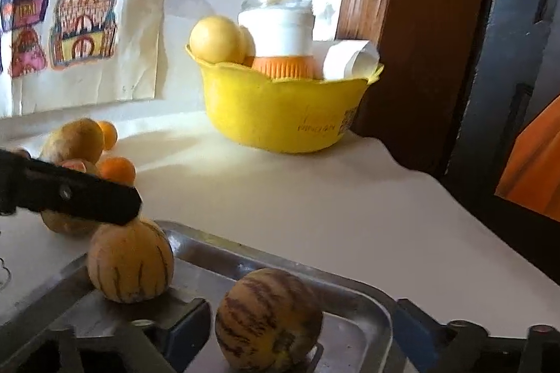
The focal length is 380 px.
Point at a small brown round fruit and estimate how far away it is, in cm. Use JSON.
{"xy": [270, 316], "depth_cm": 13.6}
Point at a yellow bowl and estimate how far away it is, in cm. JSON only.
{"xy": [287, 116], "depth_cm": 35.2}
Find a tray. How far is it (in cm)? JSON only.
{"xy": [354, 366], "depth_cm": 18.3}
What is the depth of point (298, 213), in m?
0.316
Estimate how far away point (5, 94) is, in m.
0.319
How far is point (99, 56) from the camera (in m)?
0.372
